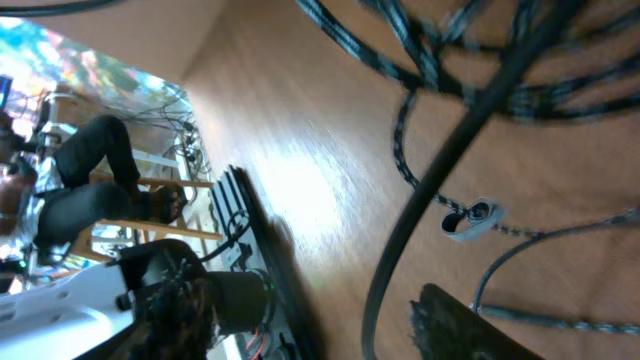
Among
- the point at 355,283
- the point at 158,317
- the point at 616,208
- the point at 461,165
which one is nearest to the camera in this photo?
the point at 158,317

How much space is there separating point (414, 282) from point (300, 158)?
0.203 metres

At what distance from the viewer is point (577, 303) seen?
0.207 meters

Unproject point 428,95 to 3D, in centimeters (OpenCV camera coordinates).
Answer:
(10.7, -8.0, 31.1)

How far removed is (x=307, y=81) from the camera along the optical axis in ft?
1.424

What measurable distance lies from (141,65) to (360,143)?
1.865 feet

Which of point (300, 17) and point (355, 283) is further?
point (300, 17)

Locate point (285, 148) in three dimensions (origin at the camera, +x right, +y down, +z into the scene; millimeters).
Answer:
(-42, -41, 434)

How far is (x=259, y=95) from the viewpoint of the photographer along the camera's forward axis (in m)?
0.503

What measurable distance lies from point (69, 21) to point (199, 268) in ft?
1.908

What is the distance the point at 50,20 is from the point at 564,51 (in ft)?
2.484

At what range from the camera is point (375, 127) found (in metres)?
0.343

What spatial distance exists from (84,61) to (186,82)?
77.84 inches

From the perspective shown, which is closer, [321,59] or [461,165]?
[461,165]

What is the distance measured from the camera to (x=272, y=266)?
1.224ft

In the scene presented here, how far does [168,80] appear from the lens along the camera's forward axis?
28.53 inches

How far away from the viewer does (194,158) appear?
242.8cm

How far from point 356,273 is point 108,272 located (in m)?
0.215

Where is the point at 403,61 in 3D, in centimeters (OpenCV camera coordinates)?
(9.0, -12.3, 33.8)

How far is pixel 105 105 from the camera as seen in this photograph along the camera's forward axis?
7.516 ft

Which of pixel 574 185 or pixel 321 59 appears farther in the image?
pixel 321 59

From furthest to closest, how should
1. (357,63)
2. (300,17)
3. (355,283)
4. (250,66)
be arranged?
(250,66) > (300,17) > (357,63) > (355,283)

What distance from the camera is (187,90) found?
693mm
